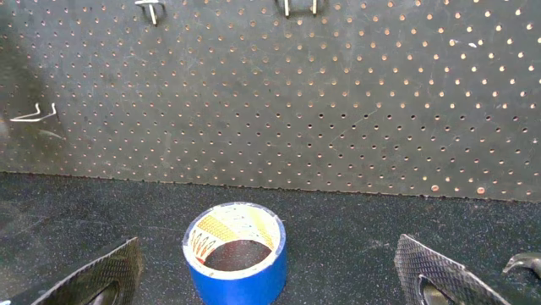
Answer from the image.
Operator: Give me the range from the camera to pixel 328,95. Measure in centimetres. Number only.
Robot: 31.7
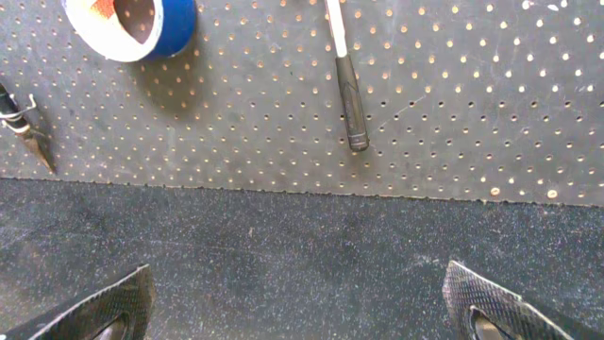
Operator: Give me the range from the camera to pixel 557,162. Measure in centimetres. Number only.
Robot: 28.7
